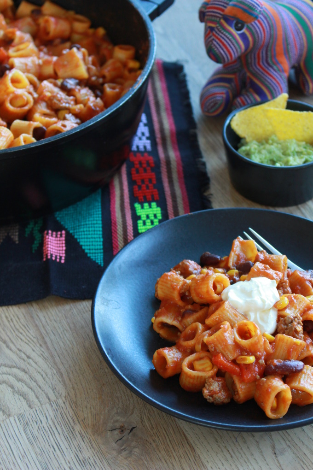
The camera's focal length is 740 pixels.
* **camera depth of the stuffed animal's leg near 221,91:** 0.82m.
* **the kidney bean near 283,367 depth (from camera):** 0.53m.
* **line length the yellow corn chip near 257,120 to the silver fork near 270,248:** 0.16m.
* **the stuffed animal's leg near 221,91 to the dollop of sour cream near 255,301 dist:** 0.33m.
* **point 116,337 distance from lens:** 0.58m.
